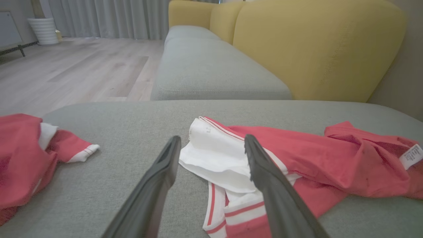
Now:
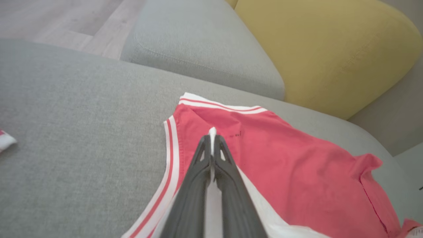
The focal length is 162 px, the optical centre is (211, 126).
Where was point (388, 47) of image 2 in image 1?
[367, 27]
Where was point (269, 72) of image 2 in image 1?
[270, 81]
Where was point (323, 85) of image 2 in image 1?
[322, 77]
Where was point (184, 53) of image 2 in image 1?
[195, 85]
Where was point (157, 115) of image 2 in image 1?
[180, 123]
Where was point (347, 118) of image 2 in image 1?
[365, 101]
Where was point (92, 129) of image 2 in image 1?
[141, 137]
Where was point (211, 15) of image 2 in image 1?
[211, 54]
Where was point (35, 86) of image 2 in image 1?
[104, 122]
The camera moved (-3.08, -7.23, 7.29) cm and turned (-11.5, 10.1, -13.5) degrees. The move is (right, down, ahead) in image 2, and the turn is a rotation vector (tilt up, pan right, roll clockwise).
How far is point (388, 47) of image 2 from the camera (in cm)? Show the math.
Same point in image 1: (367, 27)
Lens distortion: too large to triangulate
Depth by eye: about 43.4 cm
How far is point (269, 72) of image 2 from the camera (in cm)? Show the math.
Same point in image 1: (270, 81)
Lens distortion: small
With the camera's turn undone = (270, 81) rotated by (11.5, -10.1, 13.5) degrees = (255, 60)
Shift in x = 255 - 269 = -14 px
Pixels from centre = 255 - 211 = 44 px
Depth = (focal length * move right - pixels from centre * move ahead) / shift = (162 * (-3.08) - 44 * 7.29) / (-14) = (-498.96 - 320.76) / (-14) = -819.72 / (-14) = 58.6 cm
